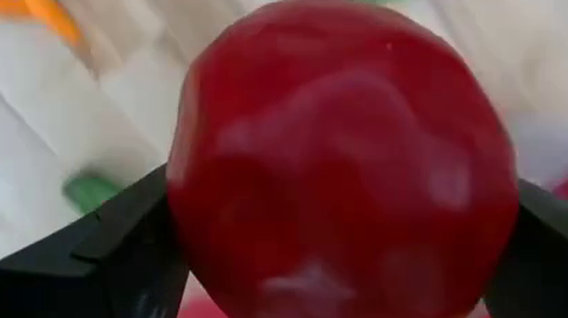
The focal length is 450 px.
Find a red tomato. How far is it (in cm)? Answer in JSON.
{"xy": [342, 187], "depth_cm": 6.5}
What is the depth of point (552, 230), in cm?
7.0
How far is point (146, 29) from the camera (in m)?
0.214
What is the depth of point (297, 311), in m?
0.069
